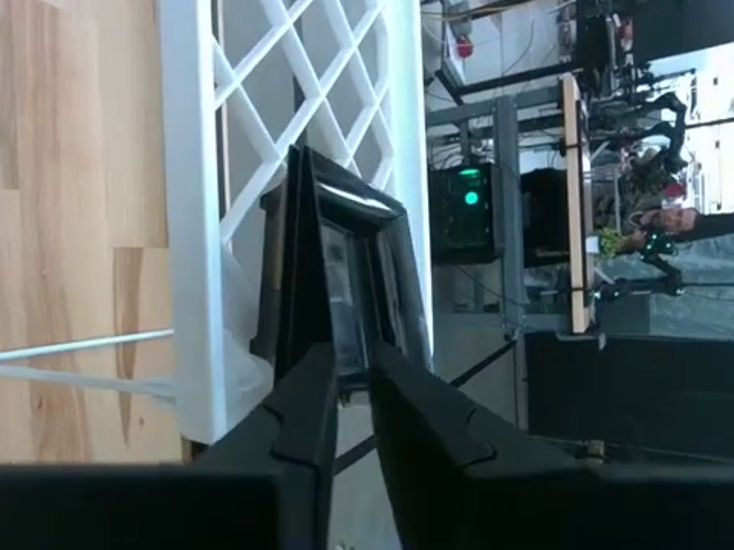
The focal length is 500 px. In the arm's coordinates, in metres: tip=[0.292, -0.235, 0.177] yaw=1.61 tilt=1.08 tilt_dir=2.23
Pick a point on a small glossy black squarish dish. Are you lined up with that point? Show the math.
Small glossy black squarish dish: pixel (334, 283)
Spot straight below the gripper: (254, 362)
Error right in the image ≈ 0.015 m
Error up in the image ≈ 0.021 m
Image right, in the arm's axes = (cos(yaw), sin(yaw)) = (cos(1.61), sin(1.61)) = (-0.039, 0.999)
Image up, in the arm's axes = (-sin(yaw), cos(yaw)) = (-0.999, -0.039)
Move = error right * image right + error up * image up = 0.015 * (-0.039, 0.999) + 0.021 * (-0.999, -0.039) = (-0.022, 0.014) m
Target = tip + move = (0.292, -0.235) + (-0.022, 0.014) = (0.270, -0.221) m
Length of the move = sqrt((-0.022)^2 + 0.014^2) = 0.026 m
Lined up (within 0.02 m)? 0.026 >= 0.02, so no
